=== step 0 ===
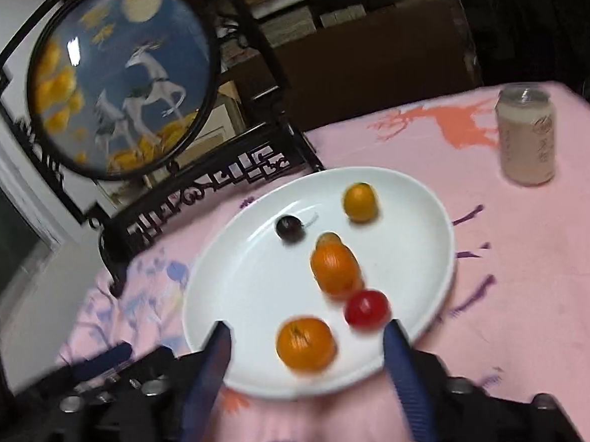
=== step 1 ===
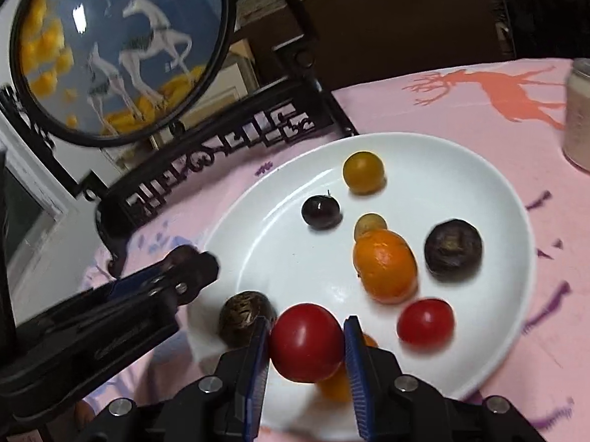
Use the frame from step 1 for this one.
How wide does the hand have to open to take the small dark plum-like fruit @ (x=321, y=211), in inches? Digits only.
1.2
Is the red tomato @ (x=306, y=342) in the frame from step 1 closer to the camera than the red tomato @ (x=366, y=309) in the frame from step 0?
yes
